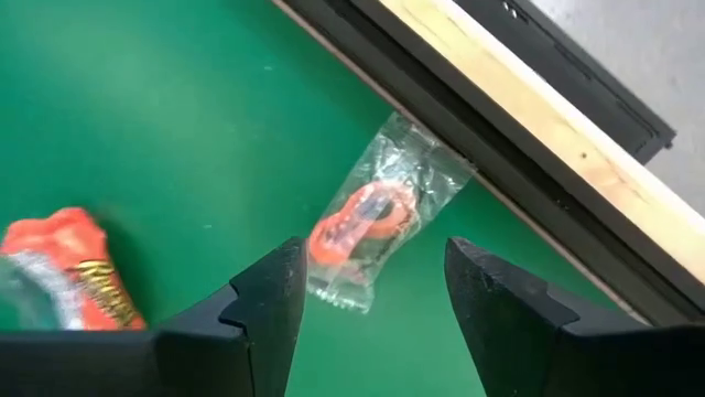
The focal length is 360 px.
Query: Is moving up or moving down in the wrist cam view what aims the gripper at the orange-red wrapper at <67, 275>?
Result: down
Query: The orange-red wrapper at <67, 275>: how far in front of the fingers, along the direction the hand points? [inches] Number only.
Result: 1.1
Query: How far to the side of the end effector does the orange-red wrapper at <67, 275> lie? [inches] Number only. Count right as positive.
Result: -5.0
